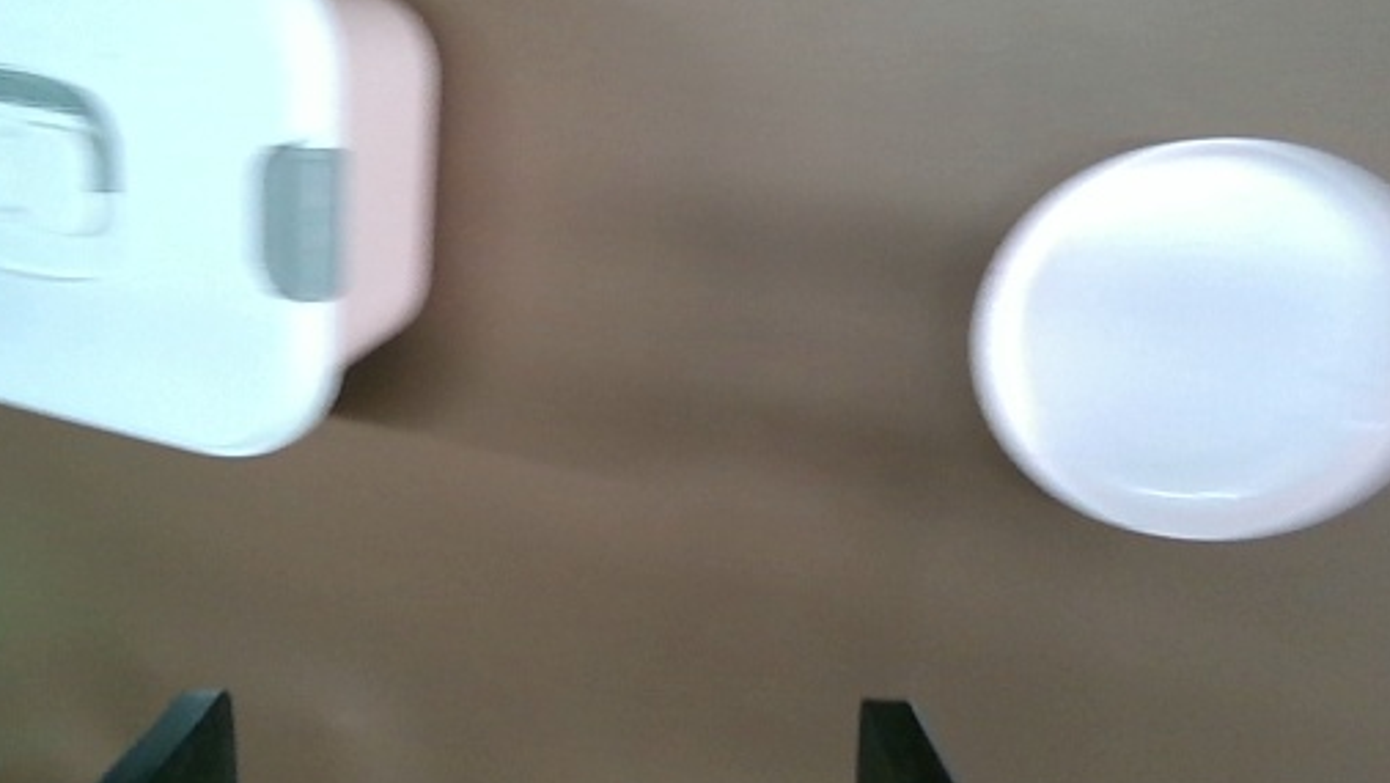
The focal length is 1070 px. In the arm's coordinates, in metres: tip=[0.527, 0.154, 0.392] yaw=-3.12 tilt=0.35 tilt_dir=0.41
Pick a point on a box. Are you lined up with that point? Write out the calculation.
Box: at (45, 168)
Spot straight below the gripper: (856, 268)
Offset right in the picture ≈ -0.349 m
Offset up in the picture ≈ 0.056 m
Picture right, in the arm's axes = (cos(yaw), sin(yaw)) = (cos(-3.12), sin(-3.12)) = (-1.000, -0.022)
Picture up, in the arm's axes = (-sin(yaw), cos(yaw)) = (0.022, -1.000)
Move = offset right × picture right + offset up × picture up = -0.349 × (-1.000, -0.022) + 0.056 × (0.022, -1.000) = (0.350, -0.048) m
New position = tip + move = (0.527, 0.154) + (0.350, -0.048) = (0.877, 0.106) m
Distance to move = √(0.350² + (-0.048)²) = 0.353 m
Lined up (within 0.02 m)? 0.353 ≥ 0.02, so no
